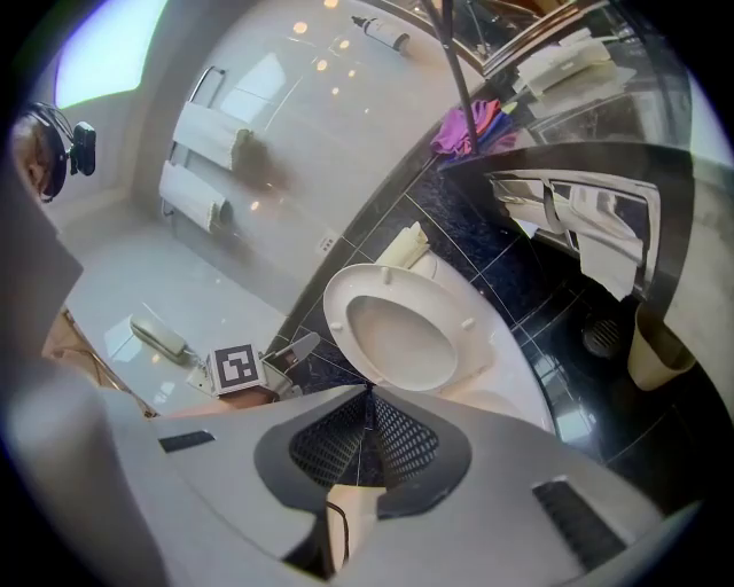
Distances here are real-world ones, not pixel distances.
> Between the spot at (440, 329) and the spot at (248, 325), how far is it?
About 26.7 inches.
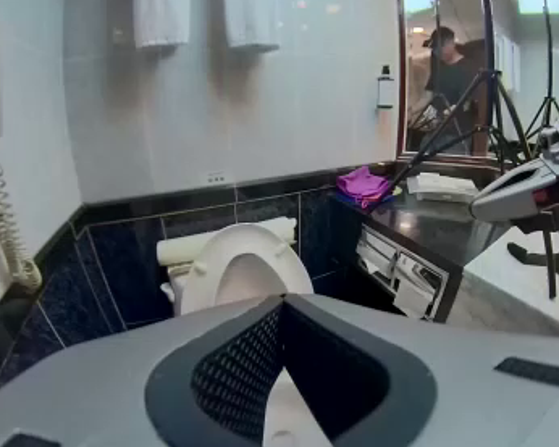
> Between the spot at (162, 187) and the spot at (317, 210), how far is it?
About 21.4 inches.
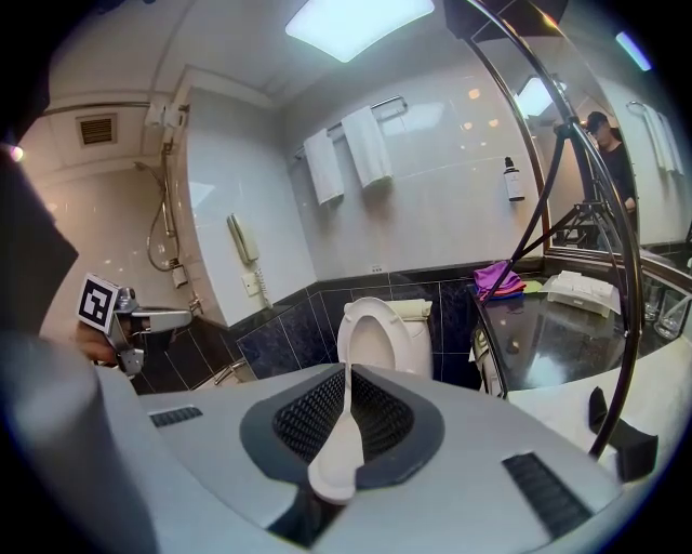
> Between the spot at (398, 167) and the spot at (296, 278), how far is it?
About 29.0 inches.
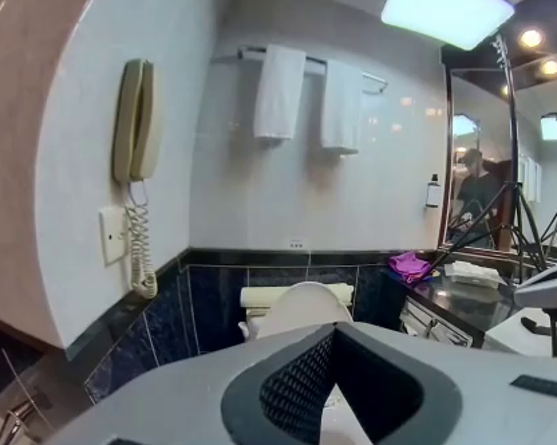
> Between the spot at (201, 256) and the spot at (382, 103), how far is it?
About 38.3 inches.
